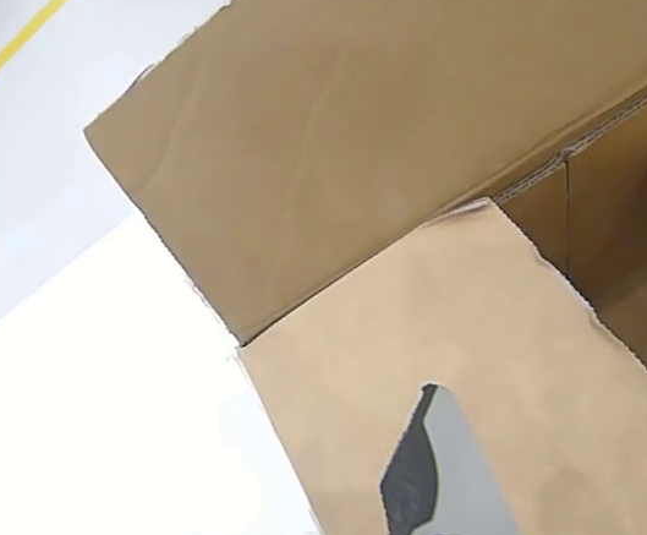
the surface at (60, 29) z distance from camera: 73 inches.
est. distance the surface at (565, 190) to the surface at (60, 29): 78 inches.
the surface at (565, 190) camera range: 12 inches.
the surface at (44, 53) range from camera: 73 inches.
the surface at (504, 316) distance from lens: 10 inches.
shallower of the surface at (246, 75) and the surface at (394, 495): The surface at (394, 495).
